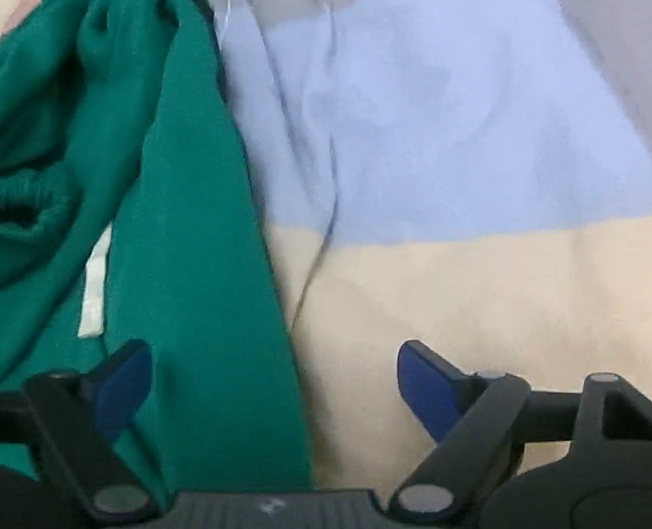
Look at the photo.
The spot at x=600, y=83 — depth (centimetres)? about 19.6 cm
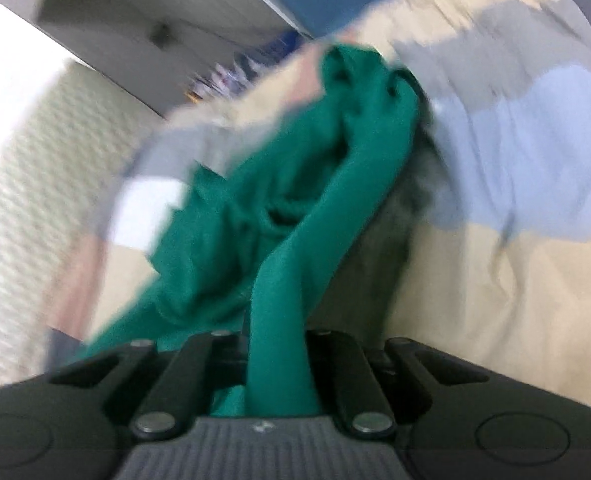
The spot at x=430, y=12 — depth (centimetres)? about 45.7 cm
